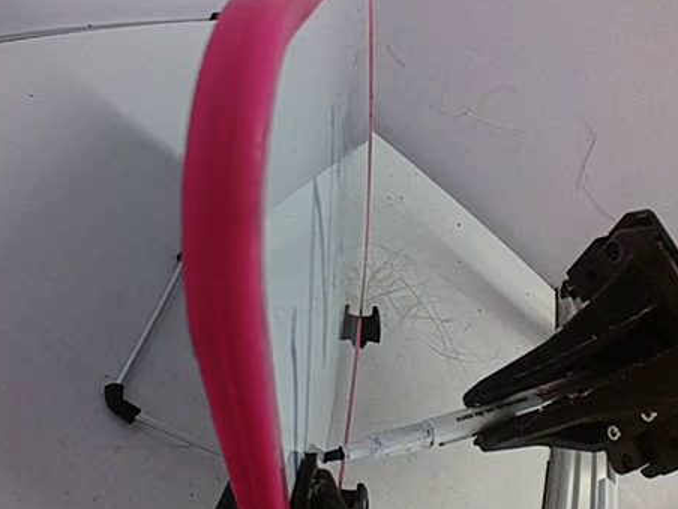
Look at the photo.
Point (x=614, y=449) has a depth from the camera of 18.4 centimeters.
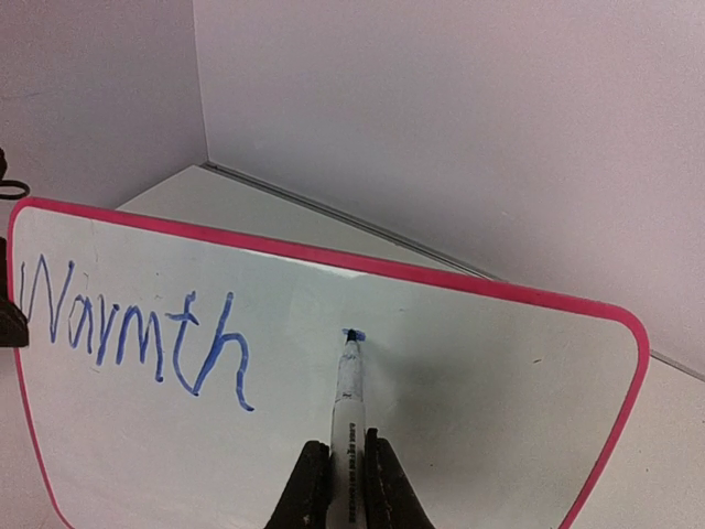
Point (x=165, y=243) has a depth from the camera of 15.1 centimeters.
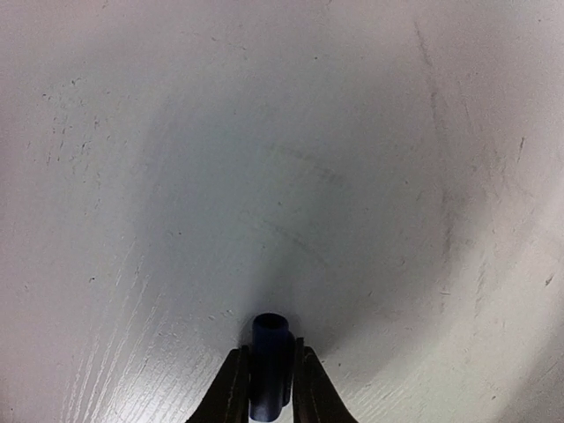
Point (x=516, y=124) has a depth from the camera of 7.7 centimeters.
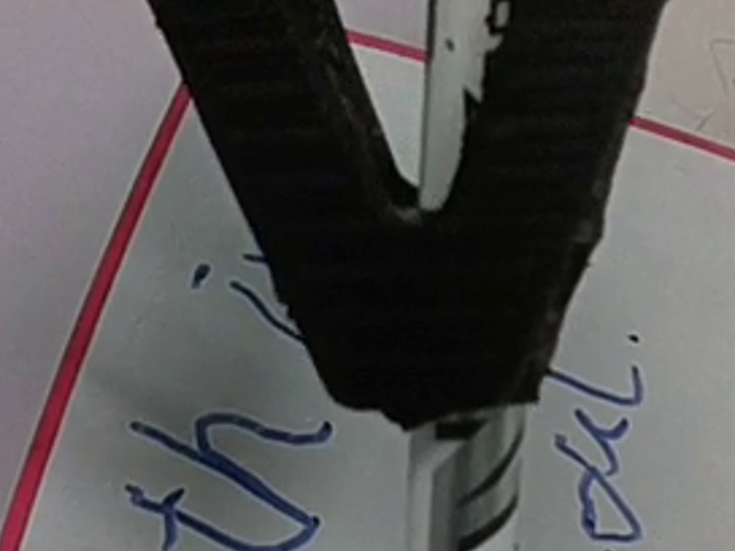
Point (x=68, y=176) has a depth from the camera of 62.9 centimeters.
